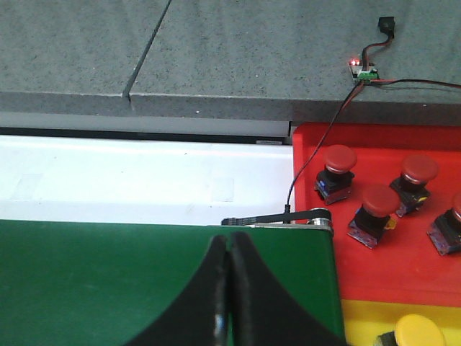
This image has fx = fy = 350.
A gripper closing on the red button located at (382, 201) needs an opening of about 3.4 centimetres.
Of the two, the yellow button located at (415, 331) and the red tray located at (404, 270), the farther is the red tray.
